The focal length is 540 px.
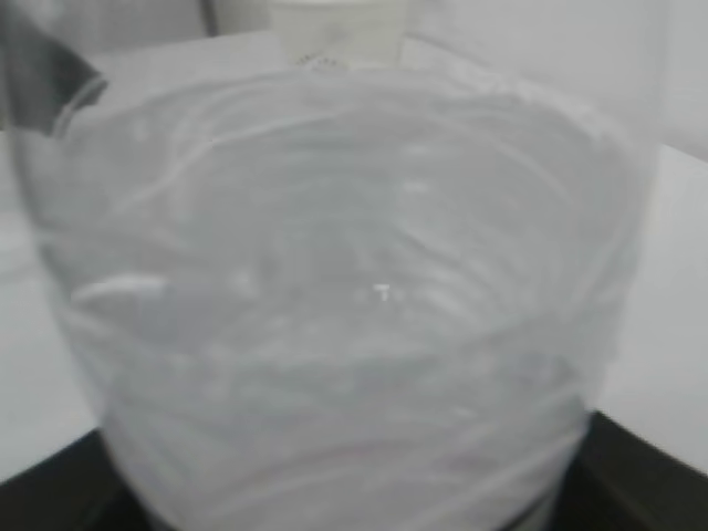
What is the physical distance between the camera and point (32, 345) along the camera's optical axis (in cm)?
26.8

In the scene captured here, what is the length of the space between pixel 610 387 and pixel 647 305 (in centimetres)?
5.9

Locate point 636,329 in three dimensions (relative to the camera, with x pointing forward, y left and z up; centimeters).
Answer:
(24.4, -12.5, -3.7)

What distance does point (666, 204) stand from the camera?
1.083 feet

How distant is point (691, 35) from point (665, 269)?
0.652 ft

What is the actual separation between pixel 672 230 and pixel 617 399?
138mm

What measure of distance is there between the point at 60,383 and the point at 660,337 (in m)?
0.266

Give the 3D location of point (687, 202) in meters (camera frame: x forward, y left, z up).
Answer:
(0.330, -0.199, 0.026)

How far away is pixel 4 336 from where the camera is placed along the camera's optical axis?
27.6cm

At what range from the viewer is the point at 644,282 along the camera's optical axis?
0.886ft

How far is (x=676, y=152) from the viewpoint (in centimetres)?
38.9

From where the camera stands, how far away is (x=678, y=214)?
32.0cm

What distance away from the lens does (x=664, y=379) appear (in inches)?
8.63

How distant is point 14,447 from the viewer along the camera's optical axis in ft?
0.709

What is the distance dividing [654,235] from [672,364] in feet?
0.334

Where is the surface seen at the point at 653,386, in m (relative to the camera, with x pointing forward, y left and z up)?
(0.217, -0.117, -0.056)

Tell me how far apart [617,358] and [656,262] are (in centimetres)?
8.0

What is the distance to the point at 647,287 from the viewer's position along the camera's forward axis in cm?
26.7
